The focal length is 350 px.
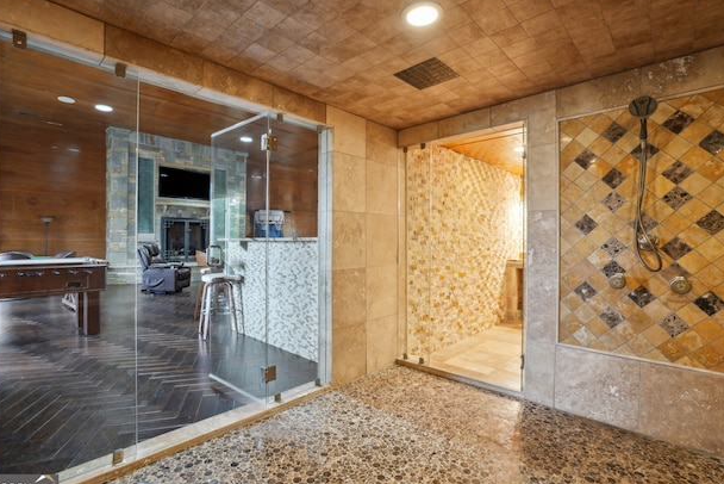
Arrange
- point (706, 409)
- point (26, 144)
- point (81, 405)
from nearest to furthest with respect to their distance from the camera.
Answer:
point (26, 144) → point (706, 409) → point (81, 405)

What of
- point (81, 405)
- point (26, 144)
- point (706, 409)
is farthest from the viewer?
point (81, 405)

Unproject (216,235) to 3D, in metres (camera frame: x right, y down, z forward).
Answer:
(-1.25, -0.06, 3.04)

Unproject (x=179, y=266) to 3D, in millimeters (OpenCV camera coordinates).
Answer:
(-2610, 349, 5067)

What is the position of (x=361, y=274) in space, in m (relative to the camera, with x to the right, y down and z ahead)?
(0.00, 0.29, 3.11)

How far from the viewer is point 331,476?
70.6 inches

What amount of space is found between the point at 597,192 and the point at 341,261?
1.93 m

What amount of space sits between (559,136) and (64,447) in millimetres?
3669

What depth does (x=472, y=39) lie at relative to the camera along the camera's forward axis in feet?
6.37

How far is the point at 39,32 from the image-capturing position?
165cm

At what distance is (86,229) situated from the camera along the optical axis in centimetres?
187

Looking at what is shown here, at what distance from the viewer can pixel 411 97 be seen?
8.88 feet

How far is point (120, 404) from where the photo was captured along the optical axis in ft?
8.08

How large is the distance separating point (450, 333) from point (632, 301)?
6.48 ft

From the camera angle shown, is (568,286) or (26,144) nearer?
(26,144)

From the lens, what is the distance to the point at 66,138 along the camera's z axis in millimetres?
1811

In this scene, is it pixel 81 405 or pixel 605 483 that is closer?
pixel 605 483

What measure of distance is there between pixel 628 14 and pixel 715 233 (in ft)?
4.32

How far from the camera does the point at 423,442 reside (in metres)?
2.09

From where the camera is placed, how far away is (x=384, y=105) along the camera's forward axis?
2.87 metres

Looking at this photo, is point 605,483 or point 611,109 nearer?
point 605,483

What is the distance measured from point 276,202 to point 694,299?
2832 mm

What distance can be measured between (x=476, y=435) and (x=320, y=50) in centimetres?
250
